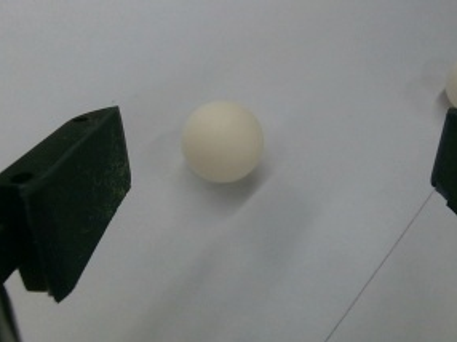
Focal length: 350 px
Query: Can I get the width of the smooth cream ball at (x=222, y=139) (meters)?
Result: It's about 0.037 m across.
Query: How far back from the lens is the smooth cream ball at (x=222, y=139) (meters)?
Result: Maybe 0.153 m.
